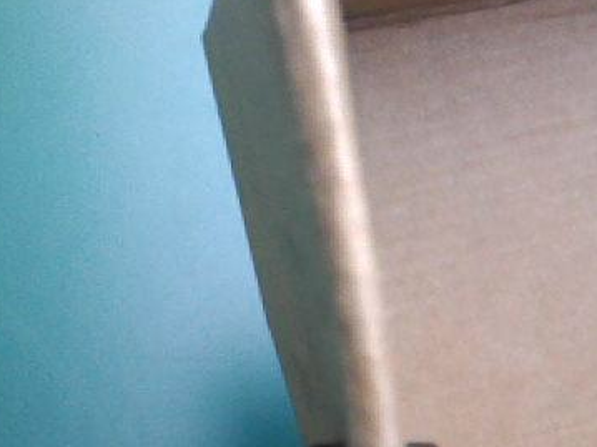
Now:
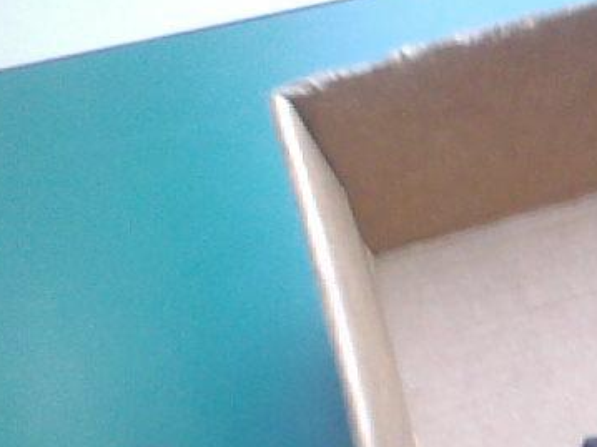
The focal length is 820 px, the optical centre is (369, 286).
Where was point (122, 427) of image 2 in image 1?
out of view
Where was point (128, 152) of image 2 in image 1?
out of view
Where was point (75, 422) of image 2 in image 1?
out of view
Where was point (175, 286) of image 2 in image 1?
out of view
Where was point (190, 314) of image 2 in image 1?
out of view
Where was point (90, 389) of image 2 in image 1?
out of view
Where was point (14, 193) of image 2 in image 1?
out of view
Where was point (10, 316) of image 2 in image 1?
out of view
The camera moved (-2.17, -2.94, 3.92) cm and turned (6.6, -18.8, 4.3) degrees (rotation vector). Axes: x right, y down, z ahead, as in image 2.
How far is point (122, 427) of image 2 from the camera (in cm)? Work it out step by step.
Match in image 1: out of view, so can't triangulate
Depth ≈ 25.8 cm
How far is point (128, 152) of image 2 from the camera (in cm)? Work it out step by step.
Match in image 1: out of view, so can't triangulate
Depth ≈ 30.4 cm
